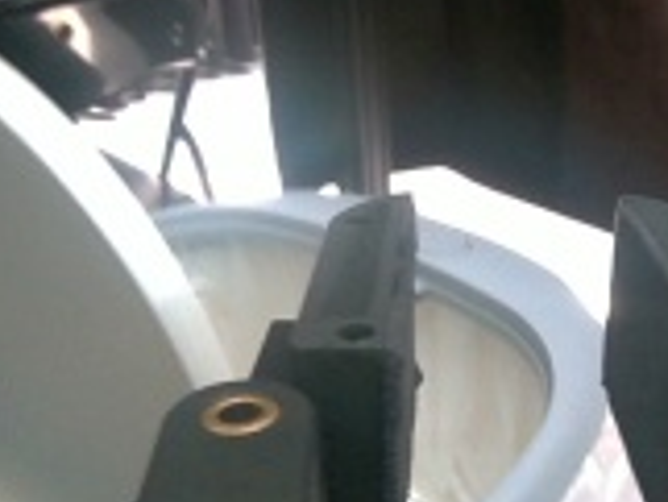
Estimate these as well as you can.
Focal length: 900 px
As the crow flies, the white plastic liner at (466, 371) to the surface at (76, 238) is 8.4 inches.
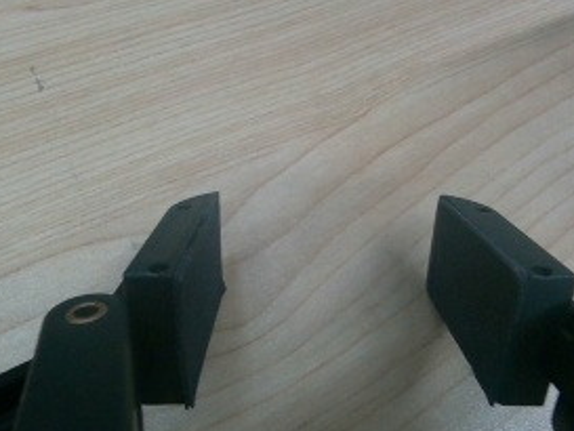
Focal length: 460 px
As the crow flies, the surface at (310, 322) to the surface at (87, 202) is 2.6 inches.
